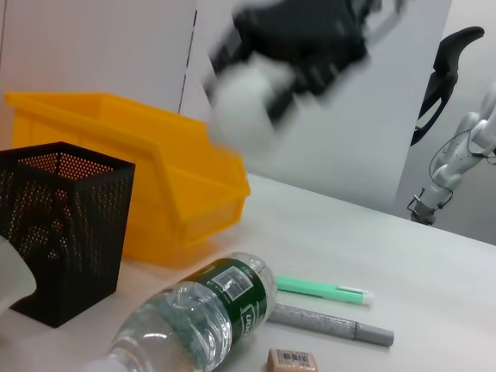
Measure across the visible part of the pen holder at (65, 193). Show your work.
Physical size: about 13.9 cm
Edges: (67, 144), (67, 320)
Apparent size = 320 - 144 = 176 px
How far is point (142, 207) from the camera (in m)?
0.473
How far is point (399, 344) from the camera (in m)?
0.452
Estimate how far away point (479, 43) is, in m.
2.386
